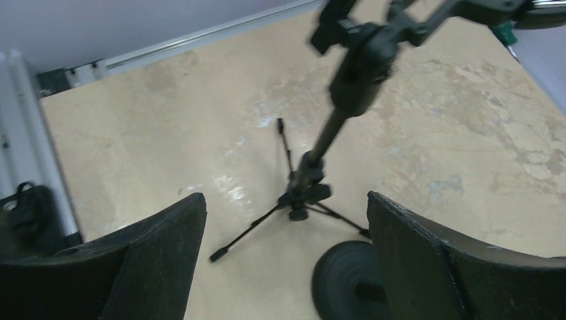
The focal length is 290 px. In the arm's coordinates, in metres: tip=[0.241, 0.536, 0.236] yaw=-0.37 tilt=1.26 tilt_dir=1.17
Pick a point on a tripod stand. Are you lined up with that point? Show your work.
Tripod stand: pixel (327, 143)
Where the gripper would land if lowered vertically: (265, 264)
Offset right in the picture ≈ 0.028 m
Offset up in the picture ≈ 0.049 m
Picture right, in the arm's axes = (cos(yaw), sin(yaw)) = (cos(-0.37), sin(-0.37)) = (0.932, -0.362)
Picture up, in the arm's axes = (-sin(yaw), cos(yaw)) = (0.362, 0.932)
Move = offset right · picture right + offset up · picture up = 0.028 · (0.932, -0.362) + 0.049 · (0.362, 0.932) = (0.044, 0.036) m
New position = tip + move = (0.241, 0.536) + (0.044, 0.036) = (0.285, 0.572) m
Distance to move = √(0.044² + 0.036²) = 0.057 m
Lined up (within 0.02 m)? 0.057 ≥ 0.02, so no
